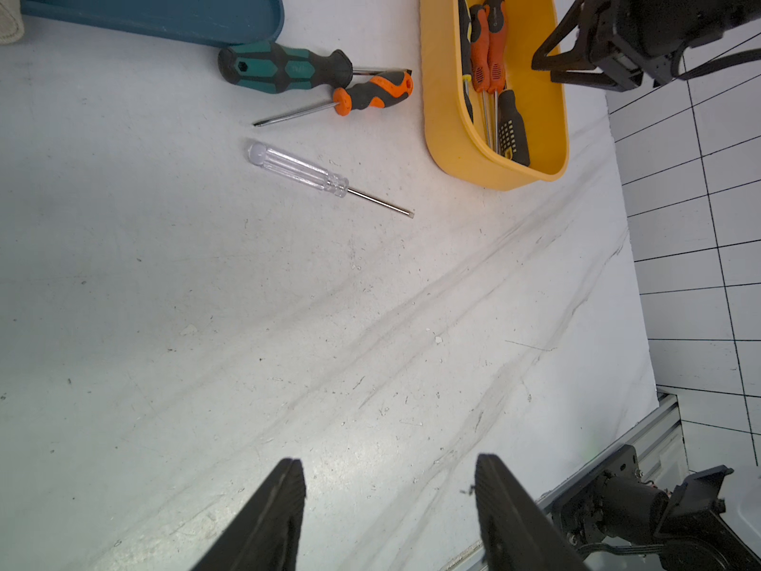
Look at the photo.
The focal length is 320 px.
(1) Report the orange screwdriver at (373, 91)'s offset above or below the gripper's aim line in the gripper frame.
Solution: up: 10.4 cm
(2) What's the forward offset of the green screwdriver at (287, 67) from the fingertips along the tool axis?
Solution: ~20.3 cm
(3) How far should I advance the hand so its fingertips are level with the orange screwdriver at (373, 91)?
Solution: ~25.1 cm
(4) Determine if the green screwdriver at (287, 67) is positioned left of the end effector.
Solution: yes
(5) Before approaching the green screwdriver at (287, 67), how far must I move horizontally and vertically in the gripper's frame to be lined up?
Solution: left: 6.5 cm and up: 11.5 cm
